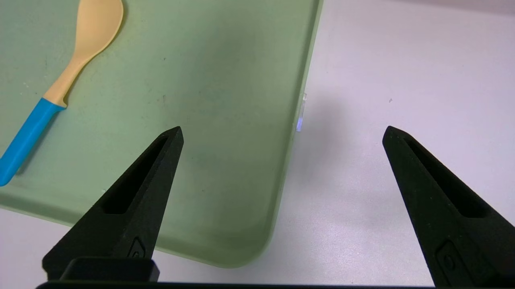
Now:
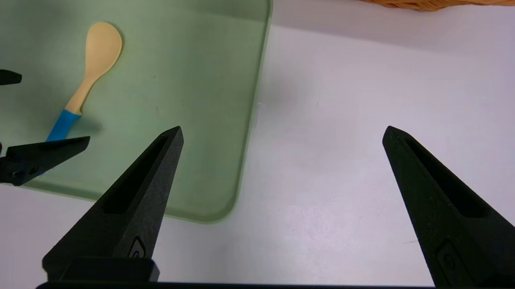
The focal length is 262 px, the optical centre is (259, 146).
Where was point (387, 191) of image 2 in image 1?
hidden
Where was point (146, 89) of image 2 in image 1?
[152, 75]
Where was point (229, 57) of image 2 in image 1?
[267, 33]
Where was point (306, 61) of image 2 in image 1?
[374, 39]
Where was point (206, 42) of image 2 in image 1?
[236, 13]
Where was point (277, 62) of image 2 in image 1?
[333, 40]
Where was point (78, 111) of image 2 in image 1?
[60, 101]
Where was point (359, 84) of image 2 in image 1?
[452, 72]
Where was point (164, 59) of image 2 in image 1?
[178, 35]
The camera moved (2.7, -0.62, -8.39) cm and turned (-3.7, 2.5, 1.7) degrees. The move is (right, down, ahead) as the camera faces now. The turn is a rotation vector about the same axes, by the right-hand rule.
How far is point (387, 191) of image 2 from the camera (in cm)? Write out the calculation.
Match in image 1: hidden, so can't triangulate
Depth ≈ 28.2 cm
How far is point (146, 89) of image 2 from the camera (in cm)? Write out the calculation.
Match in image 1: (152, 75)
Lens distortion: small
With the camera's turn undone = (152, 75) rotated by (3.7, -2.5, -1.7) degrees = (134, 58)
Parallax in y = 58 - 89 = -31 px
Pixels from centre = 58 - 146 = -88 px
Depth = (focal length · move down - pixels from centre · move ahead) / parallax = (262 · (-0.62) - (-88) · (-8.39)) / (-31) = (-162.44 - 738.32) / (-31) = -900.76 / (-31) = 29.1 cm
